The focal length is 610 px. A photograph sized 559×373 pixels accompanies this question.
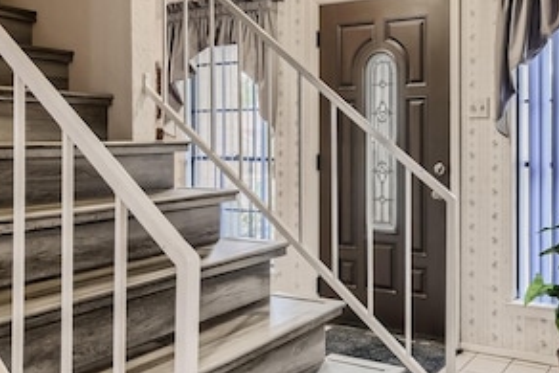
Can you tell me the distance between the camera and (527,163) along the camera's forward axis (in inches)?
131

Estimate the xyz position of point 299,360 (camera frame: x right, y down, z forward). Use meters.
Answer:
(0.08, 0.61, 2.22)

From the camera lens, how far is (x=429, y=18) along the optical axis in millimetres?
3593

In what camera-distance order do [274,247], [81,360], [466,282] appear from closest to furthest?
1. [81,360]
2. [274,247]
3. [466,282]

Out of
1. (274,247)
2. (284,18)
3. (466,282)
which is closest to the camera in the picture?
(274,247)

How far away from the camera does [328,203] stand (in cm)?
415

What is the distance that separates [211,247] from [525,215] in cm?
192

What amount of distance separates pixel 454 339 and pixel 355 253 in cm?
191

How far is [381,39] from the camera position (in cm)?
380

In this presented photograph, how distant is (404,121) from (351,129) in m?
0.41

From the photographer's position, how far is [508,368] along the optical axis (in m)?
3.30

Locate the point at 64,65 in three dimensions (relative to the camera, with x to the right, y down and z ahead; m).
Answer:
(-0.91, -0.53, 2.86)

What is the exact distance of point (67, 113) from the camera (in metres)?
1.24

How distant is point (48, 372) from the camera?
1.77 metres

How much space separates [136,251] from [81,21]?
45.0 inches

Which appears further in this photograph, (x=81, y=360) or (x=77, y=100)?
(x=77, y=100)

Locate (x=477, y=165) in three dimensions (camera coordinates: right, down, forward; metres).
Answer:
(1.18, -0.12, 3.48)

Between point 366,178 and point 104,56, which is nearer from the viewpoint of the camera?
point 104,56

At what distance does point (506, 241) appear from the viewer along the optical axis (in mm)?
3414

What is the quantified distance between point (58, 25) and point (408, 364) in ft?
6.86

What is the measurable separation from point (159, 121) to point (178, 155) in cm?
19

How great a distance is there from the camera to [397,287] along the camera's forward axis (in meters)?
3.86
